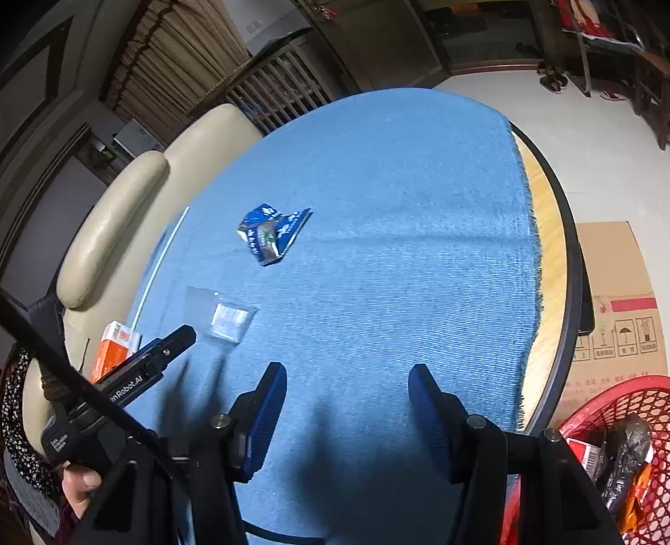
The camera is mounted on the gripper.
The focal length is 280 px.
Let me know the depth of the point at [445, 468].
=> 2.3 inches.
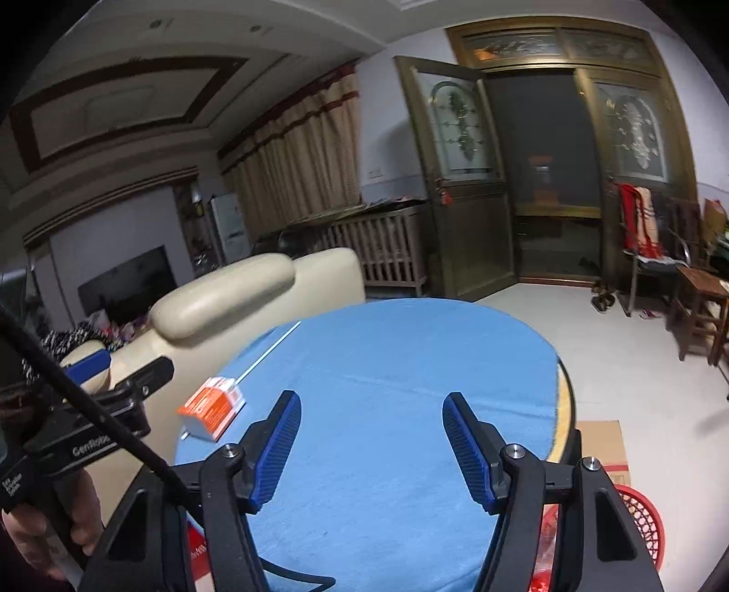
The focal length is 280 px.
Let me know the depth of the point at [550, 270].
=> 98.2 inches.
